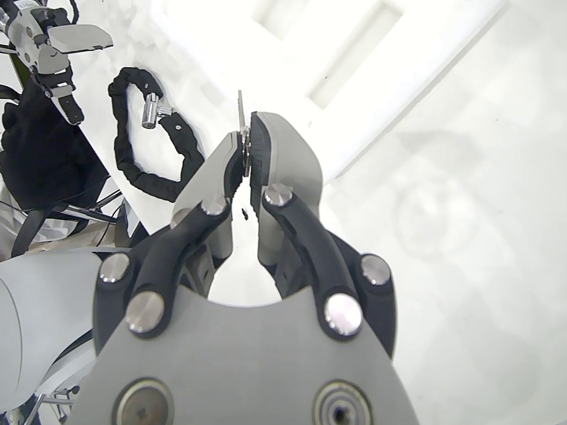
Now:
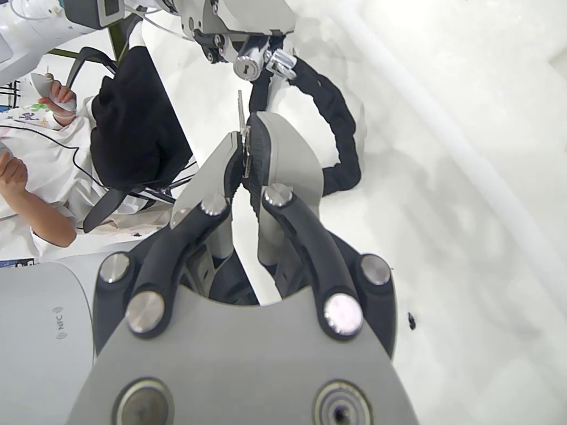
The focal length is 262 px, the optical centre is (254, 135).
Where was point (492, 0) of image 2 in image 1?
out of view
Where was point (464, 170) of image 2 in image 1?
[229, 91]
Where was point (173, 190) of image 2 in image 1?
[103, 207]
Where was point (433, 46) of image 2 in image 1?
[204, 23]
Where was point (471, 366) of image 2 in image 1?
hidden
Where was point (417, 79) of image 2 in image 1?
[200, 45]
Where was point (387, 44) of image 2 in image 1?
[183, 27]
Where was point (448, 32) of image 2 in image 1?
[210, 12]
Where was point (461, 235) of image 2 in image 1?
hidden
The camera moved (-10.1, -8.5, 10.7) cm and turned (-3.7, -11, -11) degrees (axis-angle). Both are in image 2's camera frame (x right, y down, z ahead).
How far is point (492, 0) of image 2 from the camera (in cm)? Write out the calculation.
Match in image 1: out of view, so can't triangulate
Depth: about 15.4 cm
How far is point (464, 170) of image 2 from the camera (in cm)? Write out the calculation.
Match in image 1: (229, 91)
Lens distortion: too large to triangulate
Depth: about 16.2 cm
